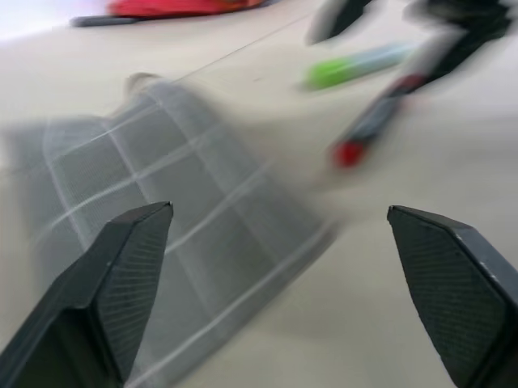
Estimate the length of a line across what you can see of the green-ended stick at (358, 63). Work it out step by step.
Real size ≈ 2.3 cm
Edges: (356, 53), (362, 76)
Size in pixels = √((362 - 356)² + (76 - 53)²) = 24 px
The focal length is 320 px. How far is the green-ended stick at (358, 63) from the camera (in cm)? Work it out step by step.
Depth = focal length × real size / size in pixels = 320 × 2.3 / 24 = 30.7 cm
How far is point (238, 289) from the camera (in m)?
0.166
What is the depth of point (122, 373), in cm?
6.6
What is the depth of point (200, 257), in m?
0.177
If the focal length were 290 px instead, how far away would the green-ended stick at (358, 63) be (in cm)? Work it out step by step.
Depth = focal length × real size / size in pixels = 290 × 2.3 / 24 = 27.8 cm
